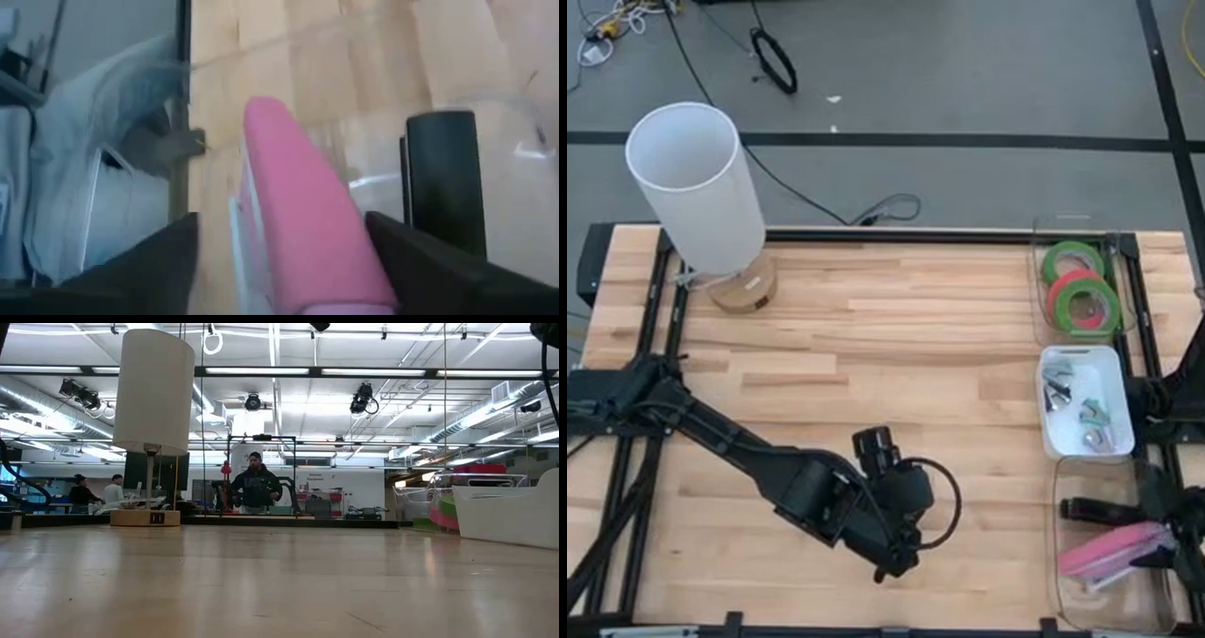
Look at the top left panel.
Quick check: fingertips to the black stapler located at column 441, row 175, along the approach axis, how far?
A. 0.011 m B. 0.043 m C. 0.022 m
C.
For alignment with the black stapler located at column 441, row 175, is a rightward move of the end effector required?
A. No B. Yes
B.
